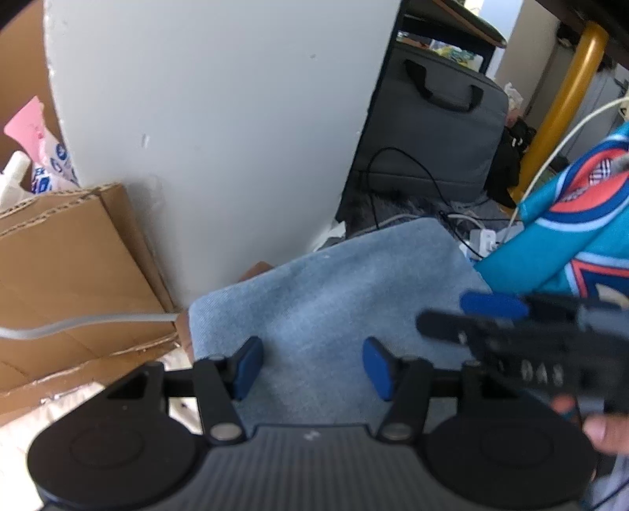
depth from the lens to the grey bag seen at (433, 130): 44.4 cm
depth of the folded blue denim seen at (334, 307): 16.9 cm
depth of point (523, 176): 68.5 cm
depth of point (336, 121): 22.1 cm
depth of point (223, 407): 7.1 cm
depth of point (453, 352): 16.6 cm
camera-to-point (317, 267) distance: 17.7 cm
